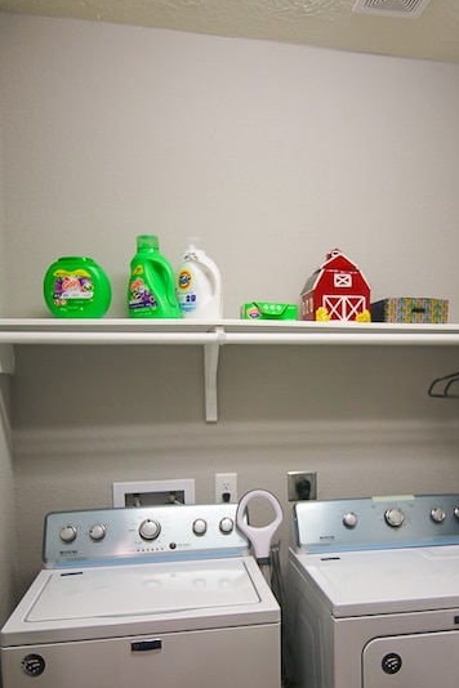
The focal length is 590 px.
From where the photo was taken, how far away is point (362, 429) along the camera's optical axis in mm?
2118

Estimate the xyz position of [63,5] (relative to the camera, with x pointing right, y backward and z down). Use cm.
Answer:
(-48, -203, -99)

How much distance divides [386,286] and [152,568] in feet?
4.21

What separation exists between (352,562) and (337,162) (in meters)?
1.39

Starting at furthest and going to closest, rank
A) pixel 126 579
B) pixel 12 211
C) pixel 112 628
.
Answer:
pixel 12 211 → pixel 126 579 → pixel 112 628

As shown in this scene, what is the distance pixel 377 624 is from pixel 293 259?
1.28 metres

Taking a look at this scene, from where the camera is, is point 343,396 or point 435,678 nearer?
point 435,678

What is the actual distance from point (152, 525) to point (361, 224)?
4.20 feet

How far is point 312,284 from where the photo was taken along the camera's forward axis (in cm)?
198

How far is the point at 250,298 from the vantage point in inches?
83.1

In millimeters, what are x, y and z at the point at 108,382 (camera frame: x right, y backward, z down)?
(-397, -2039, 139)

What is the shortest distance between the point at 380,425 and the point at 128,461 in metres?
0.92

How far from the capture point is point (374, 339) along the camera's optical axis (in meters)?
1.89

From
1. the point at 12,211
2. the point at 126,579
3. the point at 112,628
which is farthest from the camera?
the point at 12,211

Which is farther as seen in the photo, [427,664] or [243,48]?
[243,48]

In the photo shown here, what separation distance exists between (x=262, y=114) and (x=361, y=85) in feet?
1.24

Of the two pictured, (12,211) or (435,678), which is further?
(12,211)

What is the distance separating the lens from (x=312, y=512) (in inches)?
72.1

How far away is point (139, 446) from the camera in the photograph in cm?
203

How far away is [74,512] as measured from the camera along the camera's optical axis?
1786 mm

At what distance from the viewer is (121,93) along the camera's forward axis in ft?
6.92

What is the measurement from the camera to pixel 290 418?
2089 millimetres

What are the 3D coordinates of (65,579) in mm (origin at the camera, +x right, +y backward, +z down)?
(-462, -1641, 667)
